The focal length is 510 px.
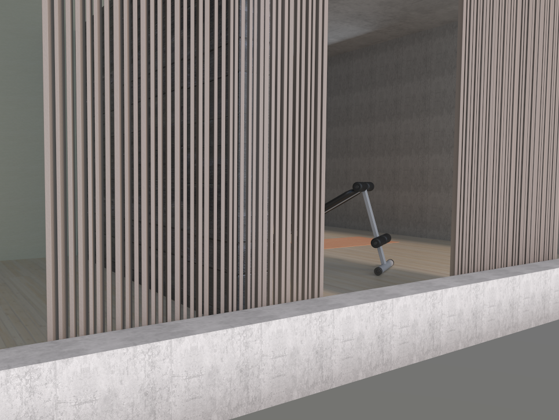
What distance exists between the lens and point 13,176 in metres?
4.67

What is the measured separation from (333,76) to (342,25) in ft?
5.44

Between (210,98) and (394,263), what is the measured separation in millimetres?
2657

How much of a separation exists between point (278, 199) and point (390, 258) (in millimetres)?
3209

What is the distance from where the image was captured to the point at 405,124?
7.12 meters

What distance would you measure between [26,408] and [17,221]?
3789 millimetres

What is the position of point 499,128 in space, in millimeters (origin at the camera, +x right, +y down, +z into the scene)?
(1269, -467, 2944)

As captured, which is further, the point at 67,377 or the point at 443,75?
the point at 443,75

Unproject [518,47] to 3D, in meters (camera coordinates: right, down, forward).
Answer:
(1.40, -0.95, 2.99)

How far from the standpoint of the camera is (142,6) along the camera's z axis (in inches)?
66.5

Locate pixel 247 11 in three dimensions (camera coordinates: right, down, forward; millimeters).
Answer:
(-121, -760, 1968)

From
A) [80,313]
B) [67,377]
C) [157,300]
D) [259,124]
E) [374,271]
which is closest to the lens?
[67,377]

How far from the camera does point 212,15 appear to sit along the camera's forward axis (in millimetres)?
2701

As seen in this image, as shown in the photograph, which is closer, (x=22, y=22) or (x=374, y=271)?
(x=374, y=271)

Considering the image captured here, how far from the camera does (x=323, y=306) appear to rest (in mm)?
2019

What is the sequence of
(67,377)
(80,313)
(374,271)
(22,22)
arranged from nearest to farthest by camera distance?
(67,377) < (80,313) < (374,271) < (22,22)

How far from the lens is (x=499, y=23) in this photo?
2867mm

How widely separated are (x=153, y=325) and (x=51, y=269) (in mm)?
374

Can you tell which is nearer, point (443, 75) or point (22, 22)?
point (22, 22)

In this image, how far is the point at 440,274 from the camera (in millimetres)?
4196

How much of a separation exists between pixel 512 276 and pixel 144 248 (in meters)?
1.97

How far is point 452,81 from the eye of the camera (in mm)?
6483

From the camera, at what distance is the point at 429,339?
7.61ft
